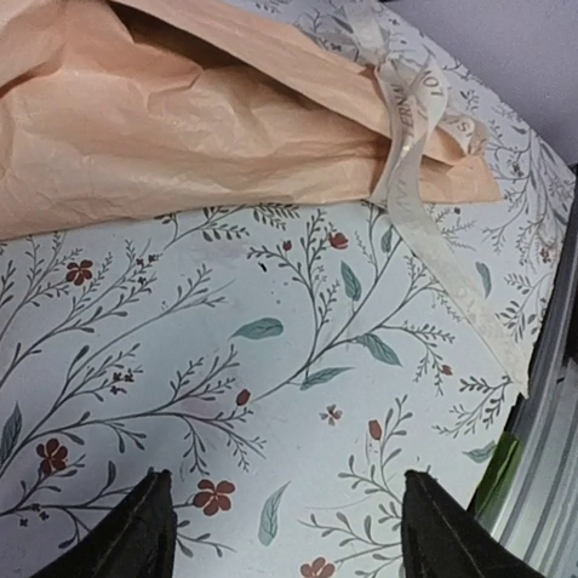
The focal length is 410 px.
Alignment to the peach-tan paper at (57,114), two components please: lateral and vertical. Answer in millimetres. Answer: left 105, up 90
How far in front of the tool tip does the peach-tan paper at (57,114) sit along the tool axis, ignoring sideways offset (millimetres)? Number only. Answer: 112
